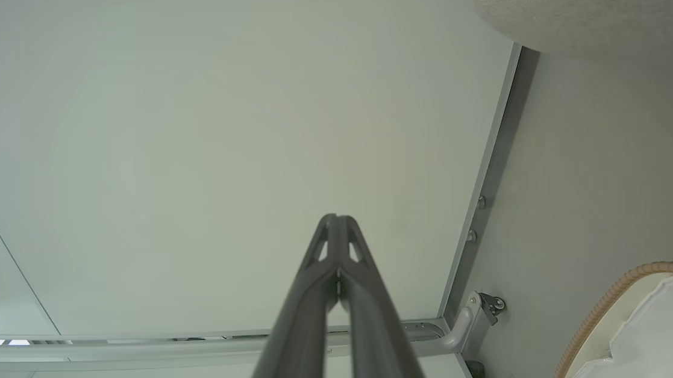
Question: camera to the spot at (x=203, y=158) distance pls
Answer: 0.627 metres

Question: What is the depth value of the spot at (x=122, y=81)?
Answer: 0.545 metres

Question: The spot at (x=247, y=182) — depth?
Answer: 0.664 metres

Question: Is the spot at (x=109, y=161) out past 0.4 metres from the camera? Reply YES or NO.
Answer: YES

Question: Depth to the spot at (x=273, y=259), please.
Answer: 0.765 metres

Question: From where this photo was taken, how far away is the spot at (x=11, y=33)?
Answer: 0.484 metres

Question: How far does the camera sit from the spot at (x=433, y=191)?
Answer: 0.731 metres

